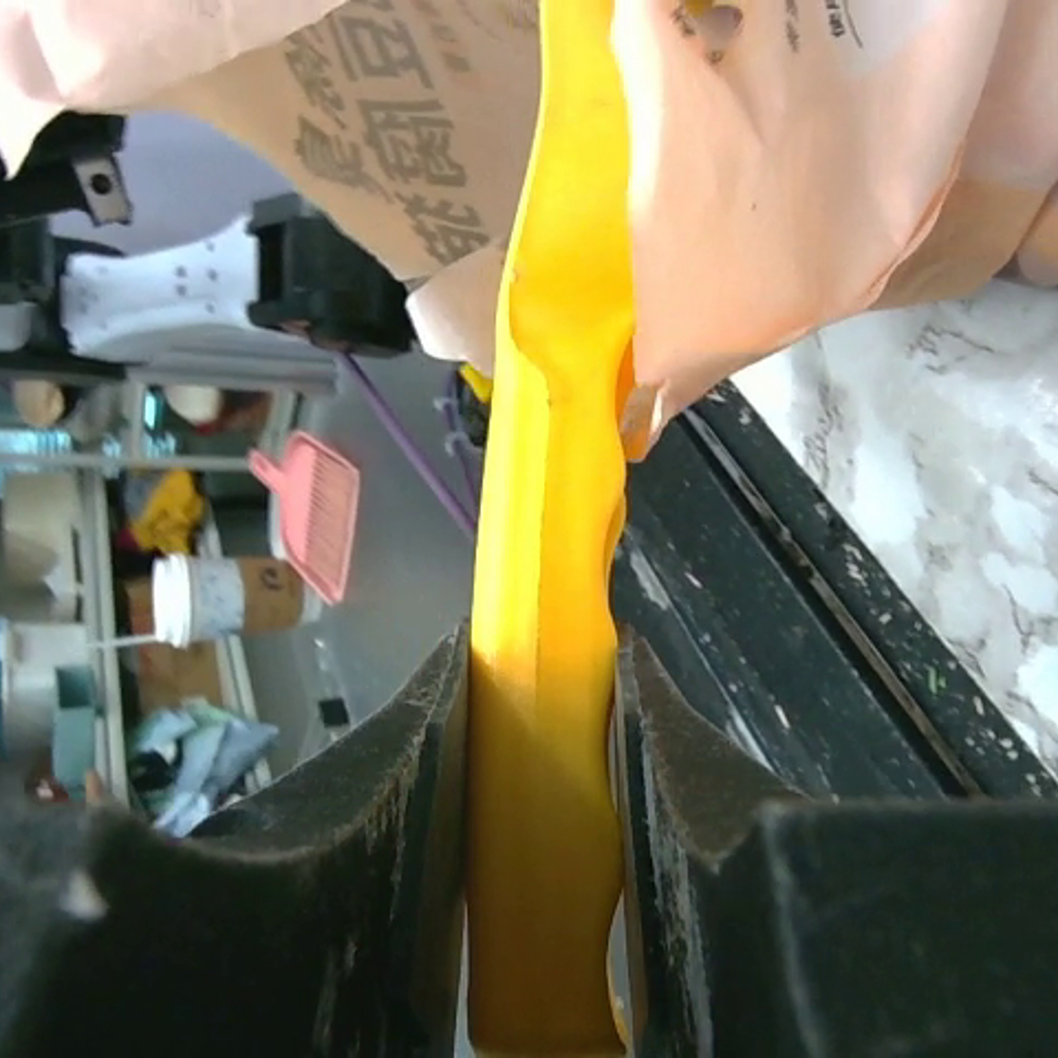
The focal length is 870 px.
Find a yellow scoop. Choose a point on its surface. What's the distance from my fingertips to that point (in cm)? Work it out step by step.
Where the fingertips would meet: pixel (550, 648), depth ≈ 14.9 cm
Yellow scoop: pixel (543, 827), depth ≈ 11.5 cm
Ahead = object depth − fingertip depth = 11.5 − 14.9 = -3.4 cm
Right of the fingertips ≈ 0.0 cm
Down from the fingertips ≈ 2.0 cm
Straight-line distance = √(ahead² + right² + down²) = √((-3.4)² + 0.0² + 2.0²) = 3.9 cm
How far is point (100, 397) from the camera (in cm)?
237.5
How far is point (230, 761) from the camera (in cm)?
204.3
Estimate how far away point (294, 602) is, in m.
0.87
